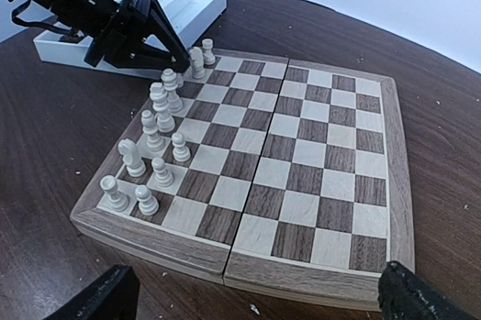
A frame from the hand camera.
- fingertip-to-chessboard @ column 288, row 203 distance: 15.8 centimetres
